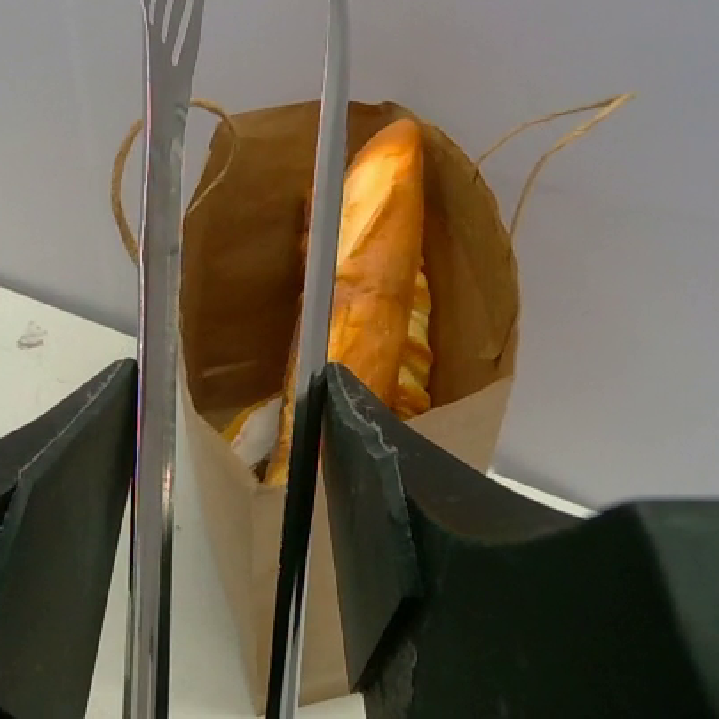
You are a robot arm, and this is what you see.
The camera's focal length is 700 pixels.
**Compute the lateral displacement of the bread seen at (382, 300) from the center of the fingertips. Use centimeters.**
8 cm to the right.

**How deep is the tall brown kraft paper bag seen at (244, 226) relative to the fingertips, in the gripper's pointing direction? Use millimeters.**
283 mm.

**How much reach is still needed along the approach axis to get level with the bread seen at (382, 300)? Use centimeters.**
18 cm.

